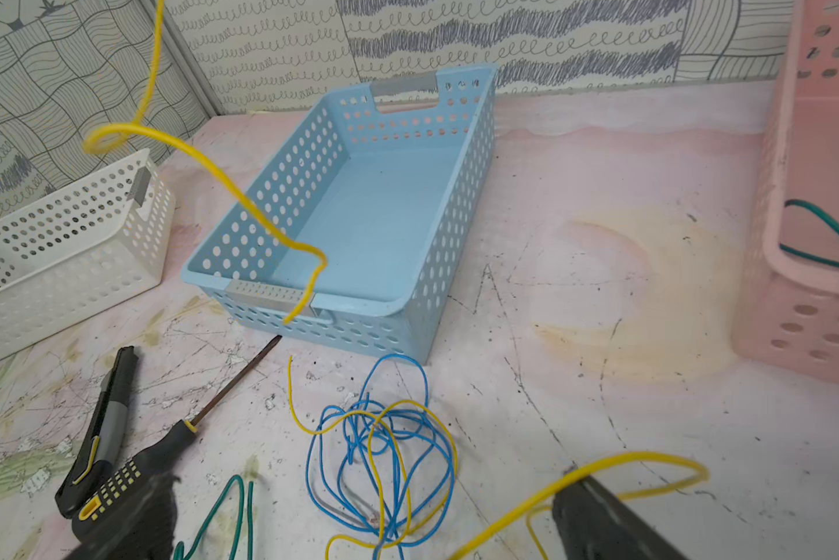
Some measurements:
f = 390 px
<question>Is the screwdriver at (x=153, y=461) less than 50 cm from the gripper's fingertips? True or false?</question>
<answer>True</answer>
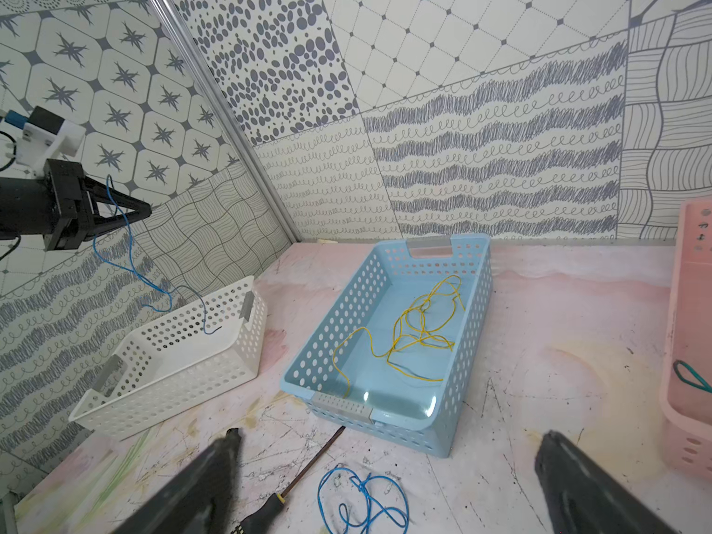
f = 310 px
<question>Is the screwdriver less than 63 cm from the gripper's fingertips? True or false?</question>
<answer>True</answer>
